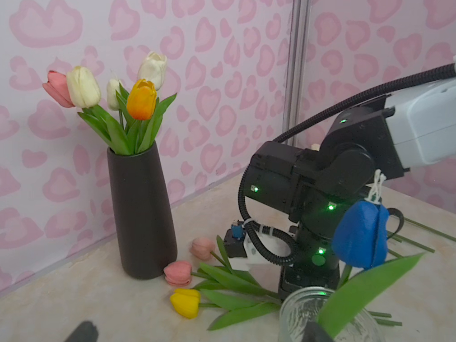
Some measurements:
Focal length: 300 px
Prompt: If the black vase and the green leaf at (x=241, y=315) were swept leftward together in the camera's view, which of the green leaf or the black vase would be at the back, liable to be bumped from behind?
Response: The green leaf

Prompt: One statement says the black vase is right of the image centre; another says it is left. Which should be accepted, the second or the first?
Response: The second

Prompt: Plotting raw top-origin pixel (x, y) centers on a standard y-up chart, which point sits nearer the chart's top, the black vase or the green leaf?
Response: The green leaf

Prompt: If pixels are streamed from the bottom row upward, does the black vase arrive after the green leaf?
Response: Yes

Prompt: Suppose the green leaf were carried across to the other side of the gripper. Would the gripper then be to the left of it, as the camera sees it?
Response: No

